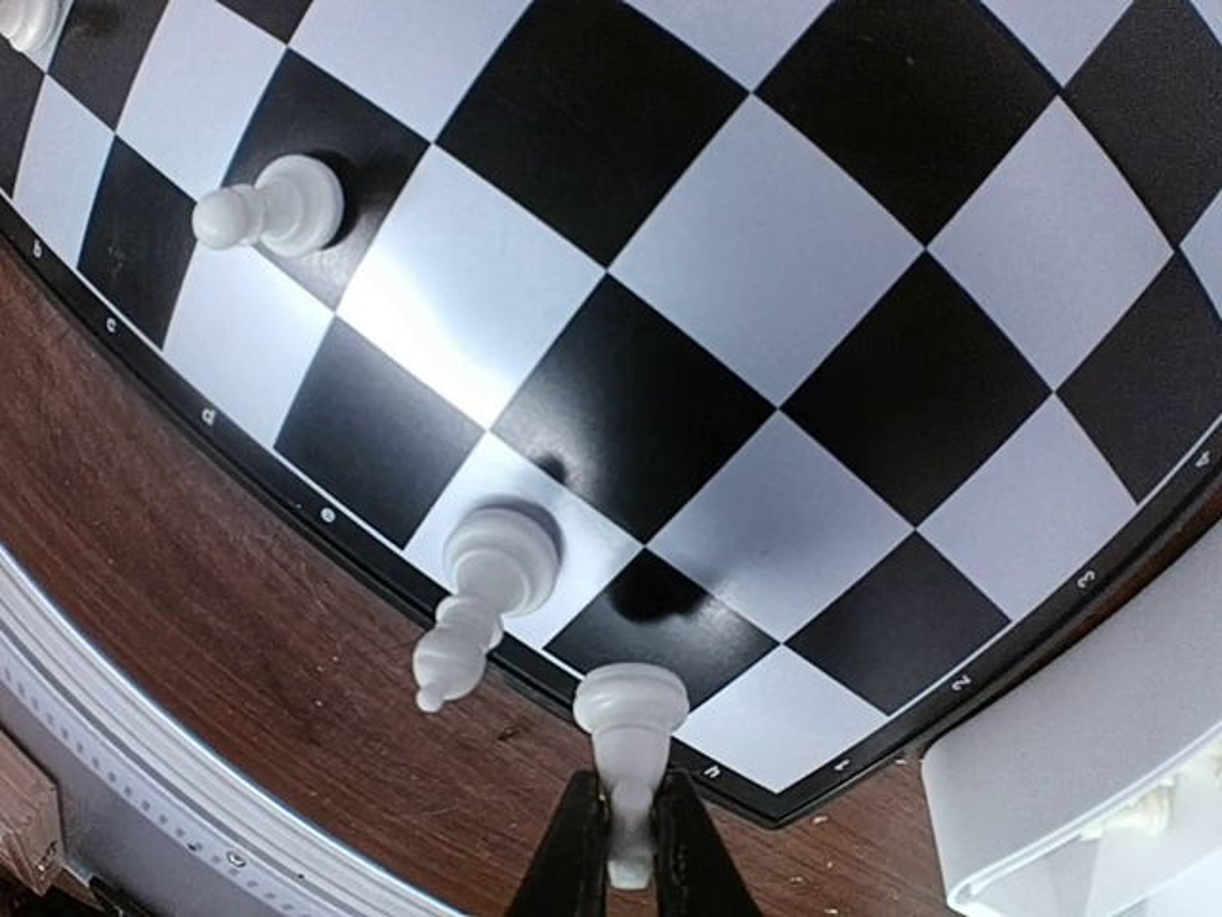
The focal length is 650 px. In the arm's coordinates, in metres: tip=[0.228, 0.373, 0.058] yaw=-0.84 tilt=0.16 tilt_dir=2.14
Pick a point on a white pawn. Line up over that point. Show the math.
White pawn: pixel (291, 211)
Where the gripper would land: (631, 800)
Offset right in the picture ≈ -0.049 m
Offset up in the picture ≈ 0.089 m
Picture right, in the arm's axes = (cos(yaw), sin(yaw)) = (cos(-0.84), sin(-0.84)) = (0.667, -0.745)
Picture up, in the arm's axes = (-sin(yaw), cos(yaw)) = (0.745, 0.667)
Move = offset right × picture right + offset up × picture up = -0.049 × (0.667, -0.745) + 0.089 × (0.745, 0.667) = (0.034, 0.096) m
Target = tip + move = (0.228, 0.373) + (0.034, 0.096) = (0.262, 0.469) m
Length of the move = √(0.034² + 0.096²) = 0.102 m
Lined up already (within 0.02 m)? 0.102 ≥ 0.02, so no
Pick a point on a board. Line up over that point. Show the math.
Board: pixel (821, 300)
Where the gripper would land: (631, 800)
Offset right in the picture ≈ 0.024 m
Offset up in the picture ≈ 0.072 m
Picture right, in the arm's axes = (cos(yaw), sin(yaw)) = (cos(-0.84), sin(-0.84)) = (0.667, -0.745)
Picture up, in the arm's axes = (-sin(yaw), cos(yaw)) = (0.745, 0.667)
Move = offset right × picture right + offset up × picture up = 0.024 × (0.667, -0.745) + 0.072 × (0.745, 0.667) = (0.070, 0.030) m
Target = tip + move = (0.228, 0.373) + (0.070, 0.030) = (0.298, 0.403) m
Length of the move = √(0.070² + 0.030²) = 0.076 m
Lined up already (within 0.02 m)? 0.076 ≥ 0.02, so no
